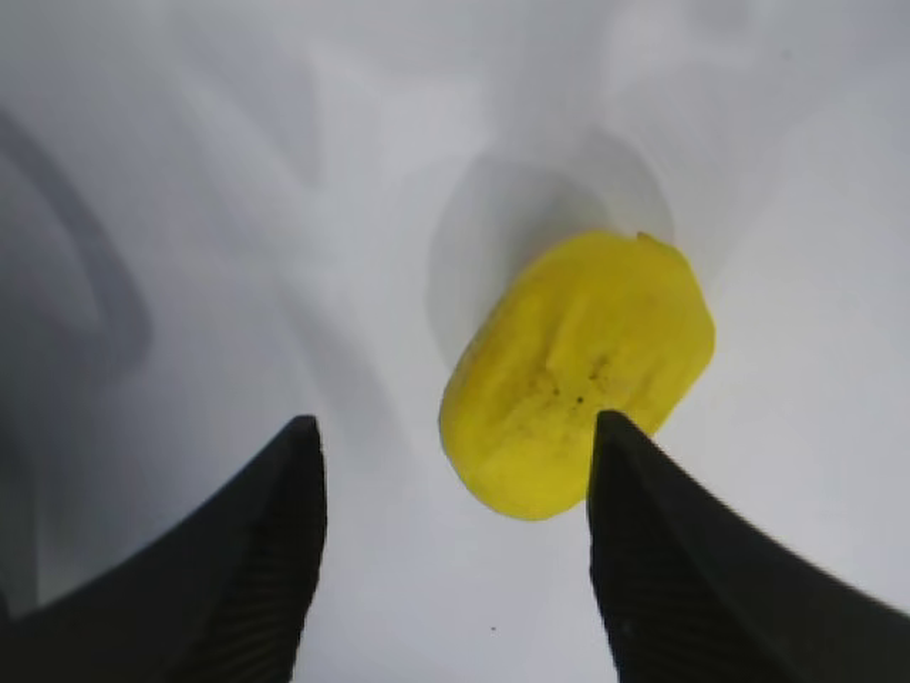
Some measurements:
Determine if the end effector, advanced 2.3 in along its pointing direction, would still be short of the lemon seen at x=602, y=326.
No.
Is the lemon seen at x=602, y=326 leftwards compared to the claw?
No.
